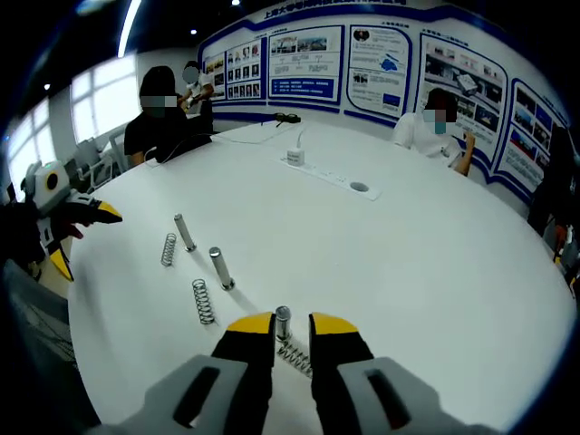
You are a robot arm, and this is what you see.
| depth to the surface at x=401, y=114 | 5 feet |
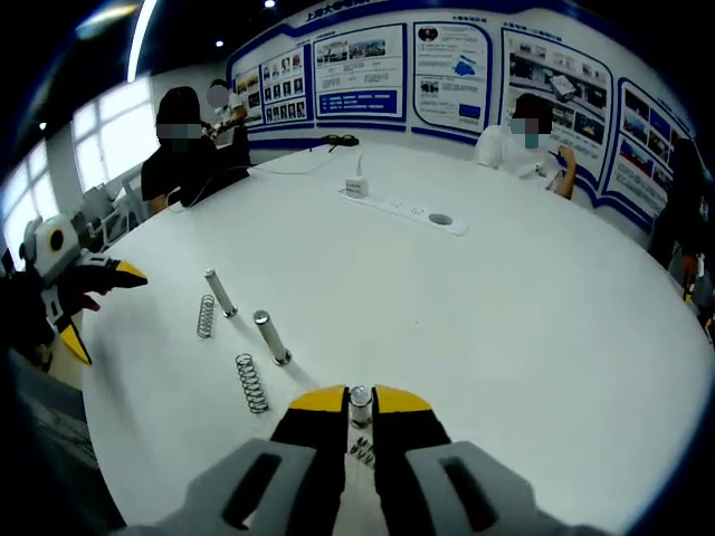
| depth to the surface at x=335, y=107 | 7 feet |
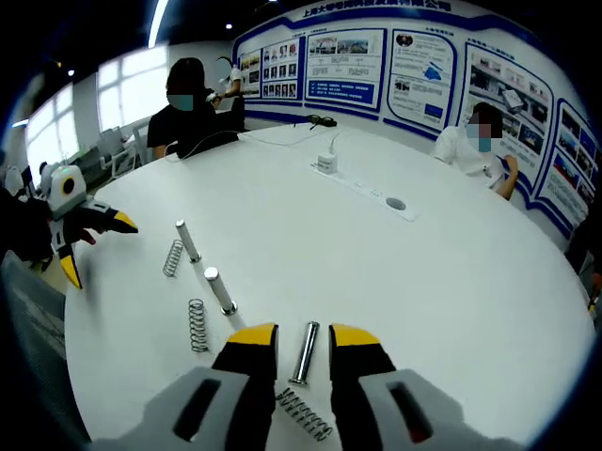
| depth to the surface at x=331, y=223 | 1 foot |
